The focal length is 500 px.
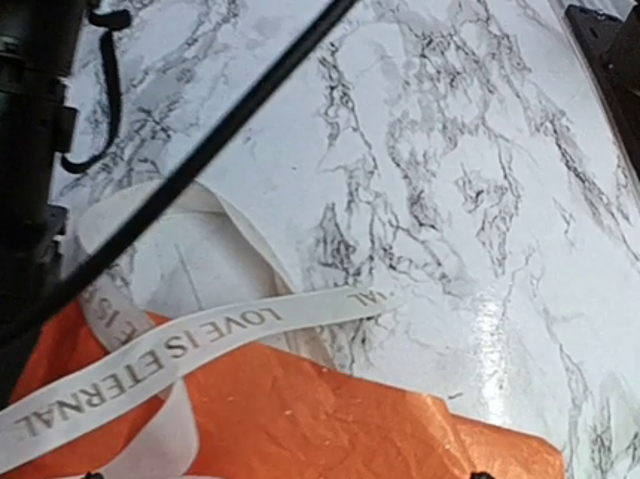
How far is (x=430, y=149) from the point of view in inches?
11.91

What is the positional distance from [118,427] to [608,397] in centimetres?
24.2

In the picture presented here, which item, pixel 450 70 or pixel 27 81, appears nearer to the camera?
pixel 27 81

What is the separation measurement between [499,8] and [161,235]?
34.5cm

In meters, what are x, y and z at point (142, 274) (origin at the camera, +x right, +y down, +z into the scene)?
(-0.091, 0.018, 0.246)

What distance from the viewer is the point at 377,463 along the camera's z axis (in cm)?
16.8

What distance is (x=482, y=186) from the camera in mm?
292

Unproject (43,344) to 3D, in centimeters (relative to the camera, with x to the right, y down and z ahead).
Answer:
(-12.2, 4.7, 19.7)

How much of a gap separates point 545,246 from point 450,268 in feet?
0.213

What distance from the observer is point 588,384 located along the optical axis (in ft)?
0.773

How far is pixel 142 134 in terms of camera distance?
29.1 cm

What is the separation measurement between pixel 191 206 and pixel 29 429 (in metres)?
0.149

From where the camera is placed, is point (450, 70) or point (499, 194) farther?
point (450, 70)

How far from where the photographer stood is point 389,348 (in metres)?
0.239

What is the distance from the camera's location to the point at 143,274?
0.246 metres

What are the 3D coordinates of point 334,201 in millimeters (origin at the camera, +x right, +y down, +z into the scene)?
(8, -21, 277)

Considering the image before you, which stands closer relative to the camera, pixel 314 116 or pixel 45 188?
pixel 45 188

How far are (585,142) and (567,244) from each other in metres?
0.095

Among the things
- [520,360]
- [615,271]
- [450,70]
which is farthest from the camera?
[450,70]

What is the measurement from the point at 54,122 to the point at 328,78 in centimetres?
21.1

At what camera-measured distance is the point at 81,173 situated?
0.273 meters

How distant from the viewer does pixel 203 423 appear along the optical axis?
0.593 ft

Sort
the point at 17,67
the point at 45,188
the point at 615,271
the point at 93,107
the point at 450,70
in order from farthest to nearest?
the point at 450,70 > the point at 93,107 > the point at 615,271 > the point at 45,188 > the point at 17,67
